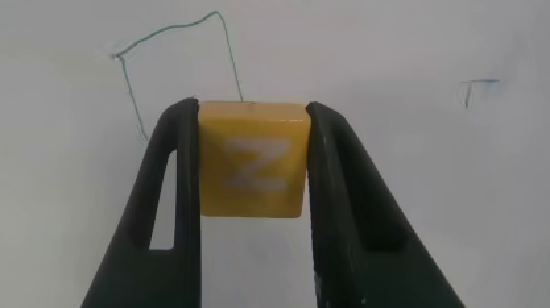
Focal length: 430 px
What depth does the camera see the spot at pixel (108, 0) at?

6.6 inches

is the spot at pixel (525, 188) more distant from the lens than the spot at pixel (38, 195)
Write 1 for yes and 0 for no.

1

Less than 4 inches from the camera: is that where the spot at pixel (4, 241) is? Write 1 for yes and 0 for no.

0

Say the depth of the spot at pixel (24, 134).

7.2 inches

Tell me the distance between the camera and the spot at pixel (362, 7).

7.5 inches

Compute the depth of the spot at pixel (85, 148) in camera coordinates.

7.6 inches

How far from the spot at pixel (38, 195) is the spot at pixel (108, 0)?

4.0 inches

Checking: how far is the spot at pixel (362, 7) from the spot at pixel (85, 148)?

5.6 inches

